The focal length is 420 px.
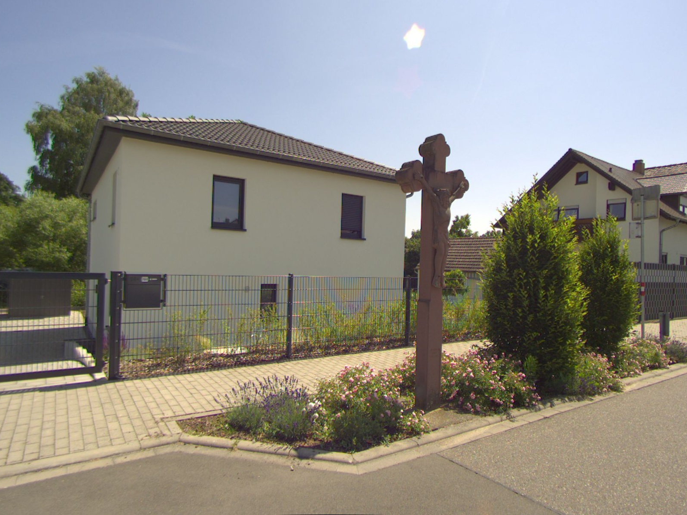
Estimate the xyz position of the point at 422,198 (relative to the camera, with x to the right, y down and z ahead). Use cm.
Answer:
(85, -62, 461)

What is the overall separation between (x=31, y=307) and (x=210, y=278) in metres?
15.4

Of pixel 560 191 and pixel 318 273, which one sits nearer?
pixel 318 273

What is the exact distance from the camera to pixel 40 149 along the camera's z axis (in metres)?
36.0

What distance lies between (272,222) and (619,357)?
867 cm

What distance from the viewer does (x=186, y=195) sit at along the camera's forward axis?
35.2 ft

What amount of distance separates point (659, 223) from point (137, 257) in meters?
25.3

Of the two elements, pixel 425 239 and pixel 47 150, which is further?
pixel 47 150

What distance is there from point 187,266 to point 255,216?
2.29 meters

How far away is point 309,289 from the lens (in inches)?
505

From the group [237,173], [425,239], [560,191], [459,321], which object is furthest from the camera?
[560,191]

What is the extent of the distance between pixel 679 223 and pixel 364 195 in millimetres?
21477

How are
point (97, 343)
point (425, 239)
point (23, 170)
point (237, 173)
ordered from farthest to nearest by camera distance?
point (23, 170)
point (97, 343)
point (237, 173)
point (425, 239)

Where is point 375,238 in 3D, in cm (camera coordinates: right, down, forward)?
(109, -63, 1431)

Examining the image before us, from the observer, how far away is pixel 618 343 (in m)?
7.69

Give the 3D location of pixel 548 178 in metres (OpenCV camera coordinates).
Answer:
(12.77, -4.76, 26.76)

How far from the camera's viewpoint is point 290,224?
40.8 ft

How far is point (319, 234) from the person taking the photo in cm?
1303

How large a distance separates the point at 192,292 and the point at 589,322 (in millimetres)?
8836

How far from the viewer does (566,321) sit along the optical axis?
5757 millimetres

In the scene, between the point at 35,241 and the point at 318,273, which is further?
the point at 35,241

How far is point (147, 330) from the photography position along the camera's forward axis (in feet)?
33.9

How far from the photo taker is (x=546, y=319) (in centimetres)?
570
